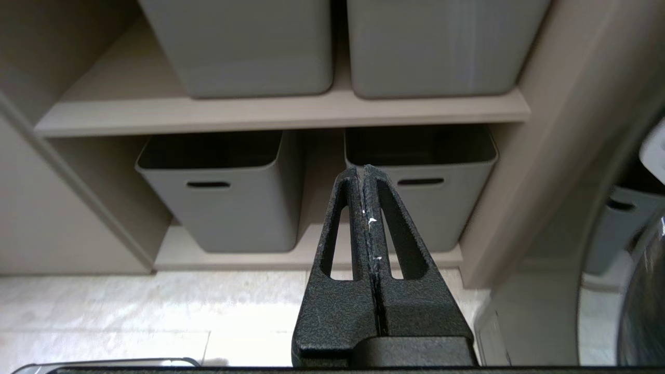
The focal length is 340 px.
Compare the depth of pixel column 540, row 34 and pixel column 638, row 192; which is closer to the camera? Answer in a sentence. Pixel column 638, row 192 is closer.
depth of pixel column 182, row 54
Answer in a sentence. I'd estimate 45.8 centimeters.
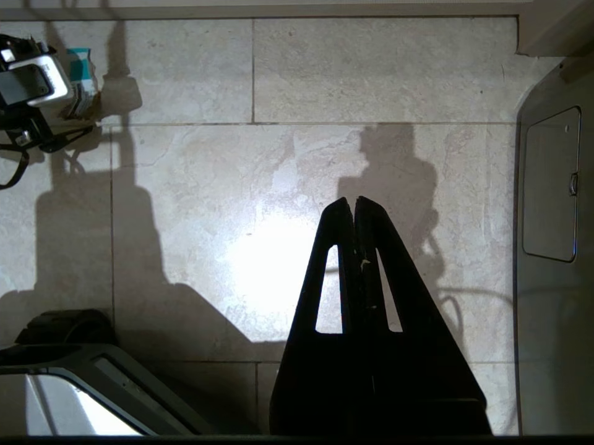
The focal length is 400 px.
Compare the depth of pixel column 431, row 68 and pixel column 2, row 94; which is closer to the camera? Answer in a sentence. Pixel column 2, row 94 is closer.
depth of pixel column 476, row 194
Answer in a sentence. I'd estimate 53.6 centimeters.
